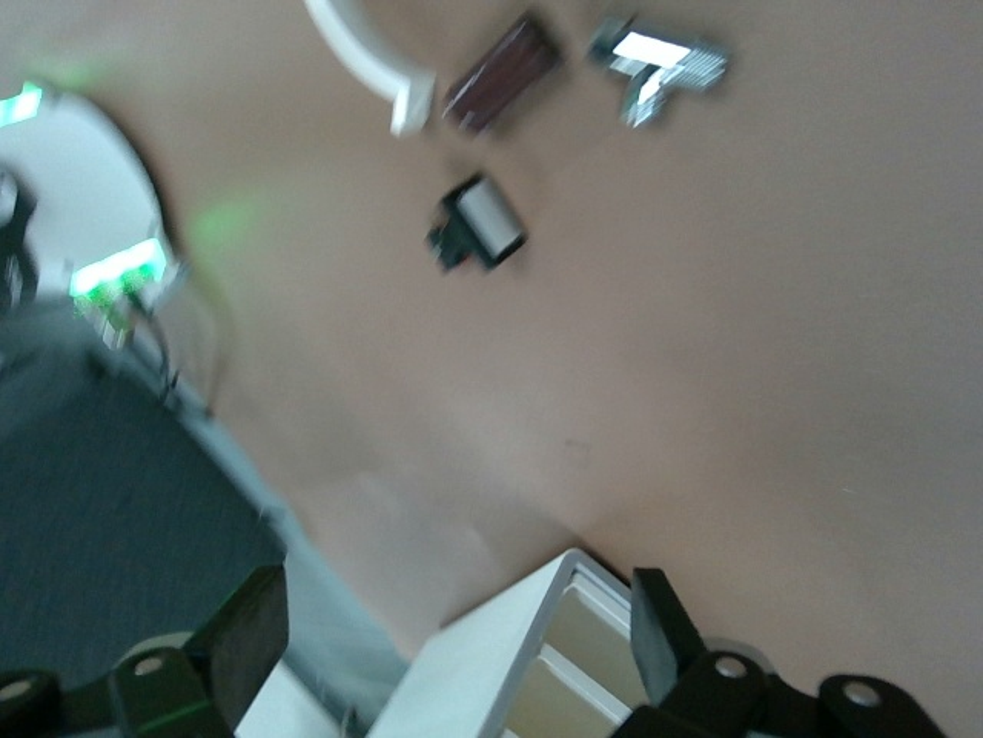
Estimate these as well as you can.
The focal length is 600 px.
To face the white curved bracket near 370,57 head-on, the hand should translate fifty-nine millimetres left and two hundred twenty-three millimetres up.
From where the picture was taken, the white curved bracket near 370,57 is about three hundred twenty-seven millimetres away.
